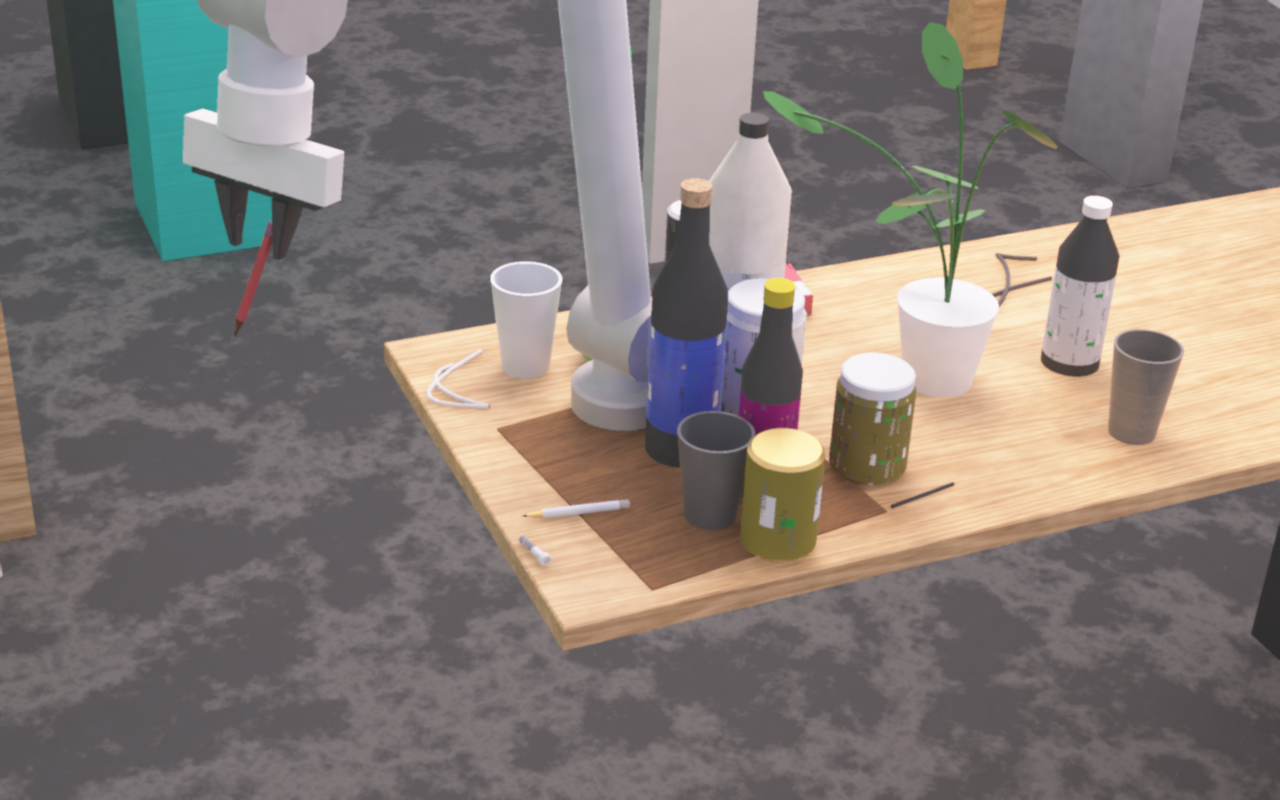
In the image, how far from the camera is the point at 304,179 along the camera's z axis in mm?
1555

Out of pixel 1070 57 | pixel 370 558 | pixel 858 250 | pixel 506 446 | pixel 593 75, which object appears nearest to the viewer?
pixel 593 75

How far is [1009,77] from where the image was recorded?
16.910 ft

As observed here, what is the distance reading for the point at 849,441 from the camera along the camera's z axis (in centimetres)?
196.0

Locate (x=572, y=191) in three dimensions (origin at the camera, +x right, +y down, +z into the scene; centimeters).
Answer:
(-15.5, -47.8, 445.9)

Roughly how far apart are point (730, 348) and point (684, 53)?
203.9cm

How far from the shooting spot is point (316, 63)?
505.5 cm

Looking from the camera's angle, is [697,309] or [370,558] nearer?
[697,309]

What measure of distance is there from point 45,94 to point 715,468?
135.42 inches

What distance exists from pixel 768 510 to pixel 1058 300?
52.0 cm

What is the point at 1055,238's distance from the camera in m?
2.49

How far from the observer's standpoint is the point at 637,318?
2.00m

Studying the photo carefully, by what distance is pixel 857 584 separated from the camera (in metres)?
3.22

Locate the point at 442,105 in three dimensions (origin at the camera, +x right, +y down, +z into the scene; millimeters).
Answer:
(-492, -734, 4852)

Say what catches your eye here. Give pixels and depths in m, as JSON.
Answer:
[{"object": "bottle", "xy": [1081, 294], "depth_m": 2.136}]

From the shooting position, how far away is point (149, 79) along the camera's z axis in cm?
387.9

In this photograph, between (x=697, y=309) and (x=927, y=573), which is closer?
(x=697, y=309)

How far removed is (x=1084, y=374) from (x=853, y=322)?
272 millimetres
